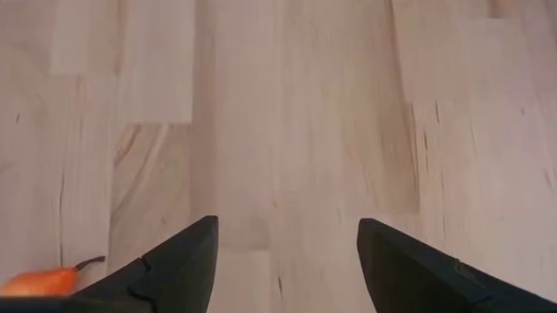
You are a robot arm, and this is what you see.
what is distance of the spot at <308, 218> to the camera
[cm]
About 20.4 cm
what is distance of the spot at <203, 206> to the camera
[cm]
About 20.0 cm
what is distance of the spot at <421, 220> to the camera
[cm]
About 21.0 cm
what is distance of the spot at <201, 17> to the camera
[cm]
About 23.3 cm
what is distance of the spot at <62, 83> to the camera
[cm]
About 21.2 cm
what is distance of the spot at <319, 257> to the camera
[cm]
About 19.9 cm
